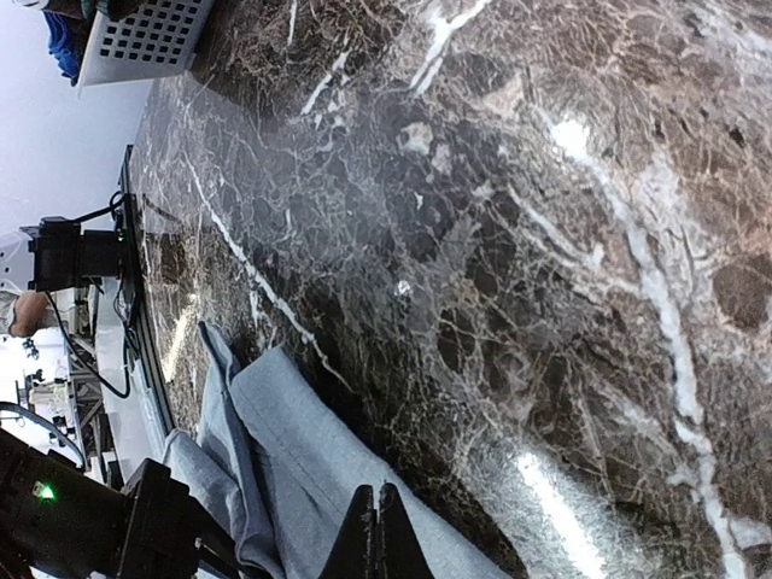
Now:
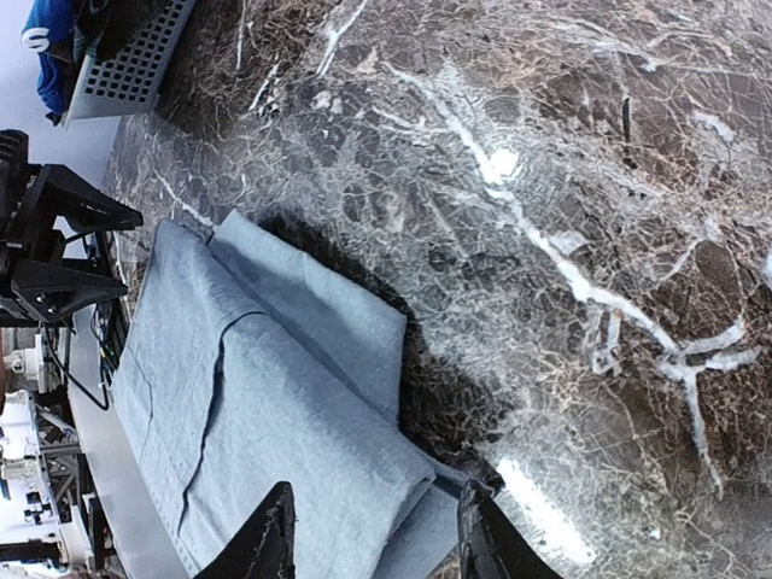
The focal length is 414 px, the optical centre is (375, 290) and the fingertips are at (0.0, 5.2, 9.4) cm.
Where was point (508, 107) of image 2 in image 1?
[752, 297]
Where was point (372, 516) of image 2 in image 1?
out of view
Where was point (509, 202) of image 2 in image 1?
[701, 454]
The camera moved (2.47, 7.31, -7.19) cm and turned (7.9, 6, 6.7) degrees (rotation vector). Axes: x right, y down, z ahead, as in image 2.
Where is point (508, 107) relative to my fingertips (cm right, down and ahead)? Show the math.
Match in image 1: (752, 297)
Lens distortion: significant, but it mostly cancels in the depth
With the camera's turn undone = (752, 297) rotated by (-7.9, -6, -6.7) degrees = (682, 313)
Parallax in y = 313 - 107 = 206 px
Pixels from centre = 313 - 290 = 23 px
Depth = (focal length · move down - pixels from centre · move ahead) / parallax = (414 · 7.31 - 23 · (-7.19)) / 206 = (3026.34 - (-165.37)) / 206 = 3191.71 / 206 = 15.5 cm
Right of the camera ≈ 5.6 cm
Down from the camera ≈ -7.6 cm
From the fingertips = (right, down, depth) - fingertips = (5.6, -7.6, 15.5) - (0.0, 5.2, 9.4) = (5.6, -12.8, 6.1) cm
Between the fingers? no
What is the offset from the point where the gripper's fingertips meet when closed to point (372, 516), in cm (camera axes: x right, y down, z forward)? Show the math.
Match in image 1: out of view, so can't triangulate
Depth by eye ≈ 12.5 cm
Right of the camera ≈ -0.1 cm
Down from the camera ≈ 7.6 cm
From the fingertips = (right, down, depth) - fingertips = (-0.1, 7.6, 12.5) - (0.0, 5.2, 9.4) = (-0.1, 2.4, 3.1) cm
Between the fingers? no
